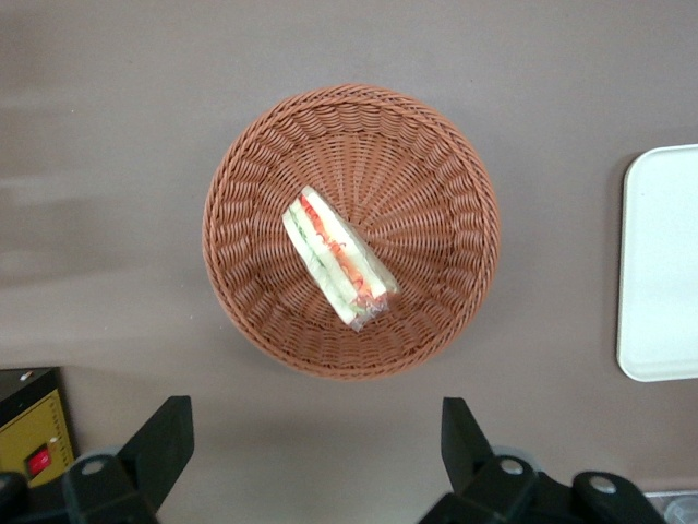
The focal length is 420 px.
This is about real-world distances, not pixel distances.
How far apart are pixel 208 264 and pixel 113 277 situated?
144mm

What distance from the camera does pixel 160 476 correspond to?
124 mm

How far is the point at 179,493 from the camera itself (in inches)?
21.46

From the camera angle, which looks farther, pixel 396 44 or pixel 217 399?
pixel 217 399

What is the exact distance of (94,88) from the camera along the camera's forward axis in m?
0.442

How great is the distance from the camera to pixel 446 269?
18.20 inches

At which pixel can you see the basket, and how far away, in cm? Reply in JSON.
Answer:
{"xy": [437, 165], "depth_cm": 42.7}

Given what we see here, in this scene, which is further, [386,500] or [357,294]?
[386,500]

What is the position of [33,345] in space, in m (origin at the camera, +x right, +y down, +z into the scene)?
(-0.382, 0.093, 0.504)

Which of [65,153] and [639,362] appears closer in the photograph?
[65,153]

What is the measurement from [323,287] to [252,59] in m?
0.252

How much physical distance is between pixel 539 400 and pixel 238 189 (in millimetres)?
425

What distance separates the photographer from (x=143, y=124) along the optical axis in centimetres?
44.8

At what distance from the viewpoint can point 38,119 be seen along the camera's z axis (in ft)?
1.473

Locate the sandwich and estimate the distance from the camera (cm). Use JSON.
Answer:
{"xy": [339, 260], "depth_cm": 37.4}

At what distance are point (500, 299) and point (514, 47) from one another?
0.875ft

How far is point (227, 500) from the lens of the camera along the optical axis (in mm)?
546

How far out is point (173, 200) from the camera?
46.5cm

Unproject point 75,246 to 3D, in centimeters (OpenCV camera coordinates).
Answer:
(-31.4, -2.4, 47.7)
